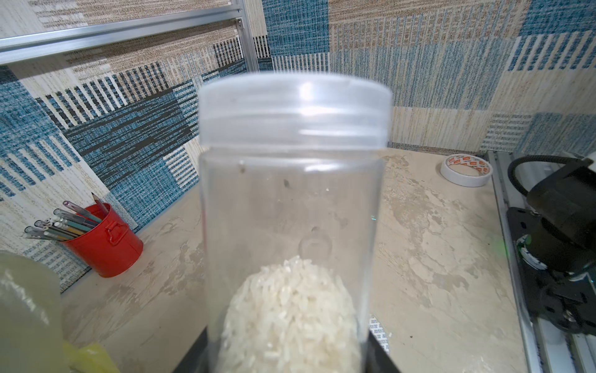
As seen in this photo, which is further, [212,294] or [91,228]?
[91,228]

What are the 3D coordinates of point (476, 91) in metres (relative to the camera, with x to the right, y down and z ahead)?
(0.449, -0.198, 0.495)

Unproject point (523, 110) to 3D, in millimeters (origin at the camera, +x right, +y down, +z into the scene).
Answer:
(534, -148, 473)

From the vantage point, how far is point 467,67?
480 mm

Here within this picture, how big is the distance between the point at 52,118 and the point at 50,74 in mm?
73

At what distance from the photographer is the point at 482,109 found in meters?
0.51

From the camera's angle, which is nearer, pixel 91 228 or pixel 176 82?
pixel 91 228

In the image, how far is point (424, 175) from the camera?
0.49 meters

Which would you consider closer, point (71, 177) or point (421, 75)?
point (71, 177)

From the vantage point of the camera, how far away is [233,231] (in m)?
0.06

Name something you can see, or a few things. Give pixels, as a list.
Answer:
- moldy rice (291, 309)

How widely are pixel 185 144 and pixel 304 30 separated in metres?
0.48

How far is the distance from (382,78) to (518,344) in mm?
561

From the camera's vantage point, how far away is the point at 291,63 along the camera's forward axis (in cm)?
70.5

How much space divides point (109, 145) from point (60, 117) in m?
0.09

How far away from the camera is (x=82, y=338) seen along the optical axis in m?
0.34

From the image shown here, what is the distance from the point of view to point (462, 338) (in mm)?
275

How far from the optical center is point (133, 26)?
0.45 meters
